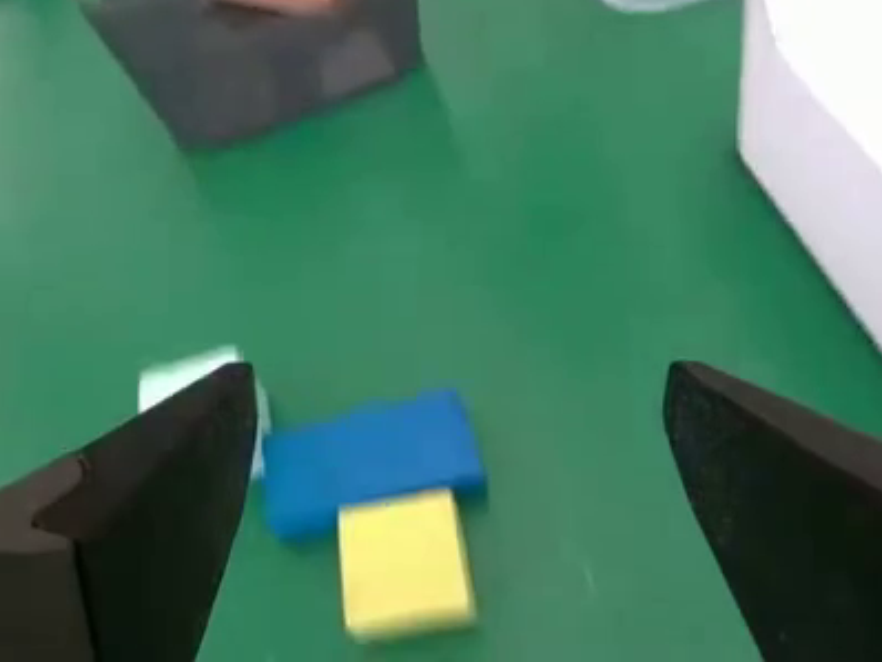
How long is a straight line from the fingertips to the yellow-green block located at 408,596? roughly 9.4 cm
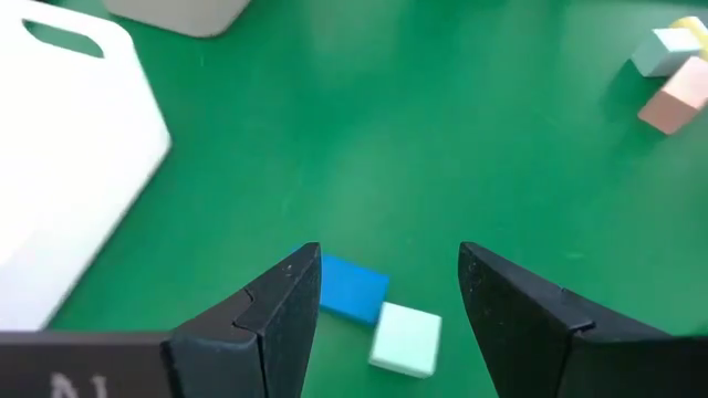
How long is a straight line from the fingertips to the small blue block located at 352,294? roughly 10.1 cm
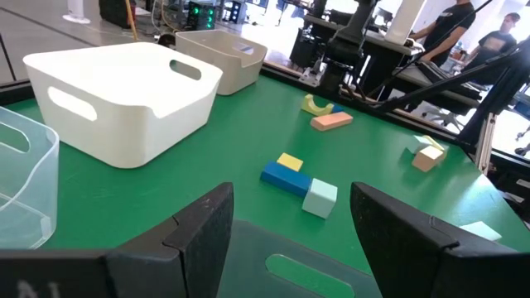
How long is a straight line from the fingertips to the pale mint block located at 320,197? roughly 19.6 cm
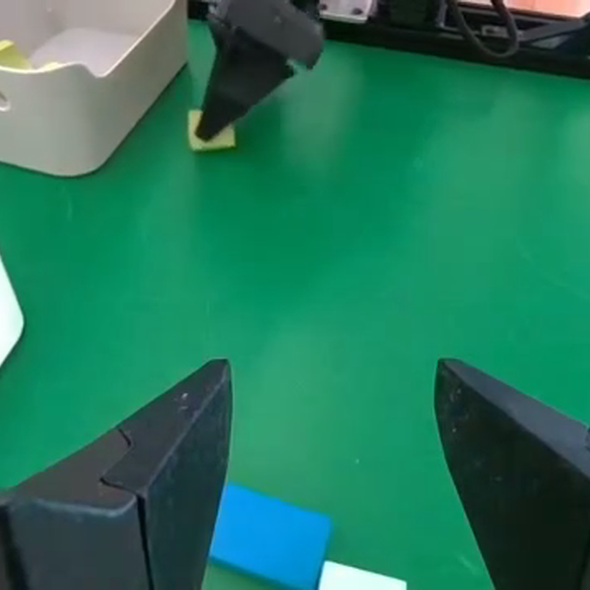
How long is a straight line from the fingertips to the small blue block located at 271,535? roughly 12.7 cm
